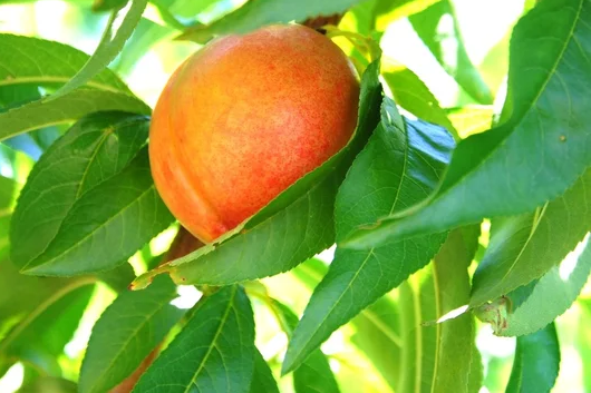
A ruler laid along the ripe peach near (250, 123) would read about 7.1 cm.
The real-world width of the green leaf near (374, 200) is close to 3.1 cm.
